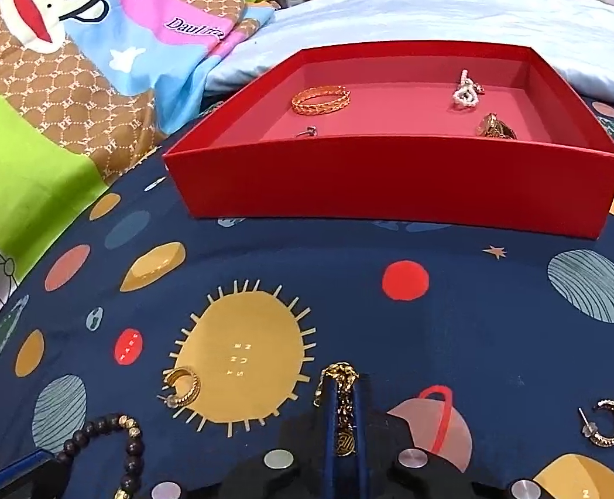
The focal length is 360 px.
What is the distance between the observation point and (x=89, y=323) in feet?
0.62

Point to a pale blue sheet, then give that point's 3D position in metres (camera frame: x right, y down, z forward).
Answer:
(462, 11), at (0.277, -0.476, 0.546)

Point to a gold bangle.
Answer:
(321,99)

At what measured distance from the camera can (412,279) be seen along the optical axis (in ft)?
0.50

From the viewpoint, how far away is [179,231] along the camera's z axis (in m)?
0.23

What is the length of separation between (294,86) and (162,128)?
17.6cm

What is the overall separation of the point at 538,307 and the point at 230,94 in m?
0.45

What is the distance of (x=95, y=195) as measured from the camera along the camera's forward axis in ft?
1.13

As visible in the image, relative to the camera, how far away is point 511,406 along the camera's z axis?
0.10m

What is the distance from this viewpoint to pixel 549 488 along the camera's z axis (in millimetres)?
77

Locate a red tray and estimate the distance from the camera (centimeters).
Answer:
(392,187), 16.7 centimeters

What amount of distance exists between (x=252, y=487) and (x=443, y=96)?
1.093 feet

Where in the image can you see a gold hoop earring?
(184, 385)

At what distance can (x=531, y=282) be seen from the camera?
0.14 m

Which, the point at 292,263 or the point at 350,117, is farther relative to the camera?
the point at 350,117

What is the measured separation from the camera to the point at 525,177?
0.14 m

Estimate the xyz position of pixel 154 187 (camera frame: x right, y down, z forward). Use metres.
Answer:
(-0.134, -0.057, 0.297)

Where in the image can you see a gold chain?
(341, 374)

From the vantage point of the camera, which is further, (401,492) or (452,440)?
(452,440)

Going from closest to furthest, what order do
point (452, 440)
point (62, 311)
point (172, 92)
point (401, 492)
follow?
point (401, 492) < point (452, 440) < point (62, 311) < point (172, 92)

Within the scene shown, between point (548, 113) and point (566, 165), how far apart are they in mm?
143

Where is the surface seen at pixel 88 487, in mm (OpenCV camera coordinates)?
(-102, 99, 113)
